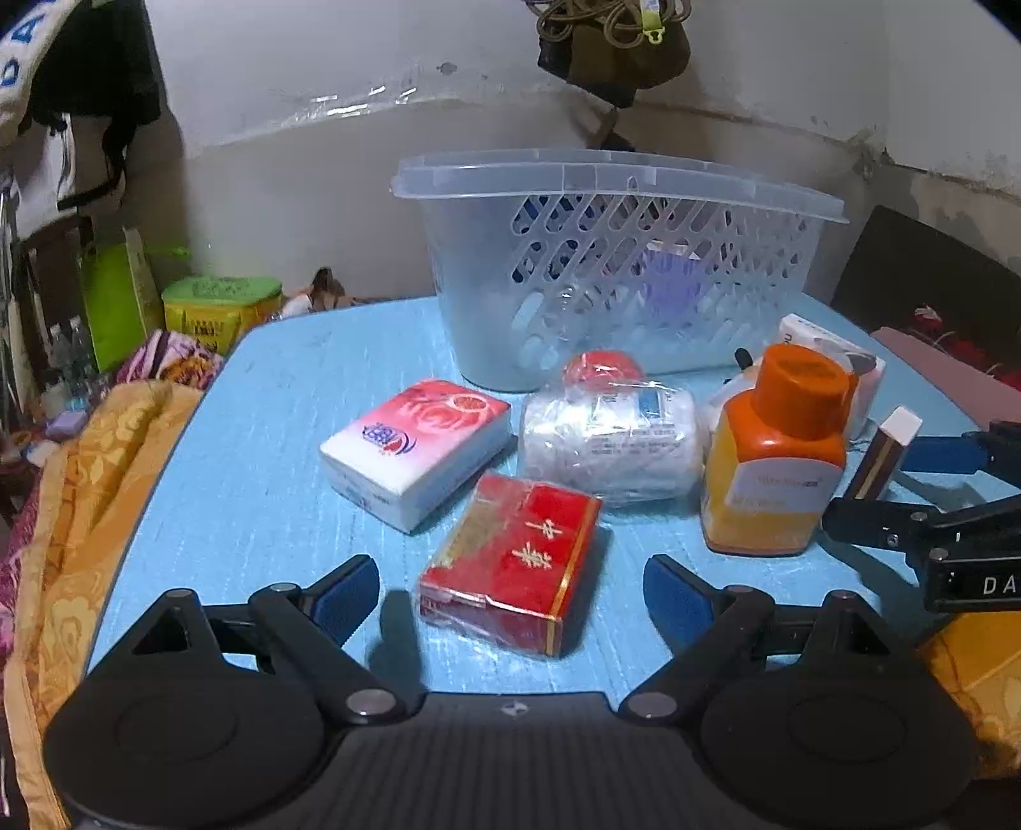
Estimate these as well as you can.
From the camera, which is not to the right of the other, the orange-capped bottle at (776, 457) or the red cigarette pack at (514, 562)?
The red cigarette pack.
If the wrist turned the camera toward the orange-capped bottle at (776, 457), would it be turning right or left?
Right.
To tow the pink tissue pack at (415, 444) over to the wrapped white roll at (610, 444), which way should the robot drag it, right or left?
Right.
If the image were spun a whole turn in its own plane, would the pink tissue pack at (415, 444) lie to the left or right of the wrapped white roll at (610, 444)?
Left.
